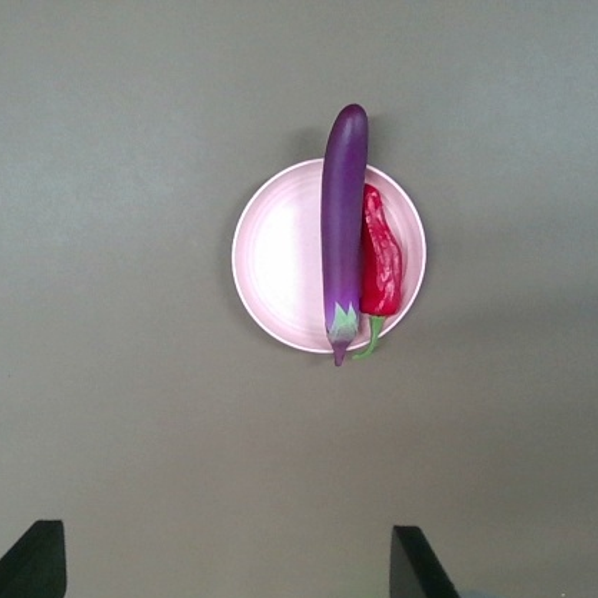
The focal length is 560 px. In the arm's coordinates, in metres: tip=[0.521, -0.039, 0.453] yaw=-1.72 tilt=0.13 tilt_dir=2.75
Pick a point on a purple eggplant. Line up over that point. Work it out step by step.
Purple eggplant: at (346, 149)
Spot straight below the gripper: (265, 322)
Error right in the picture ≈ 0.077 m
Error up in the picture ≈ 0.164 m
Picture right, in the arm's axes = (cos(yaw), sin(yaw)) = (cos(-1.72), sin(-1.72)) = (-0.149, -0.989)
Picture up, in the arm's axes = (-sin(yaw), cos(yaw)) = (0.989, -0.149)
Move = error right * picture right + error up * picture up = 0.077 * (-0.149, -0.989) + 0.164 * (0.989, -0.149) = (0.151, -0.101) m
New position = tip + move = (0.521, -0.039) + (0.151, -0.101) = (0.672, -0.140) m
Length of the move = sqrt(0.151^2 + (-0.101)^2) = 0.182 m
Lined up already (within 0.02 m)? 0.182 >= 0.02, so no
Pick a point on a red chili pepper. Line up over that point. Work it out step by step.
Red chili pepper: at (381, 282)
Spot straight below the gripper: (265, 322)
Error right in the picture ≈ 0.117 m
Error up in the picture ≈ 0.042 m
Picture right, in the arm's axes = (cos(yaw), sin(yaw)) = (cos(-1.72), sin(-1.72)) = (-0.149, -0.989)
Picture up, in the arm's axes = (-sin(yaw), cos(yaw)) = (0.989, -0.149)
Move = error right * picture right + error up * picture up = 0.117 * (-0.149, -0.989) + 0.042 * (0.989, -0.149) = (0.024, -0.122) m
New position = tip + move = (0.521, -0.039) + (0.024, -0.122) = (0.545, -0.161) m
Length of the move = sqrt(0.024^2 + (-0.122)^2) = 0.124 m
Lined up already (within 0.02 m)? 0.124 >= 0.02, so no
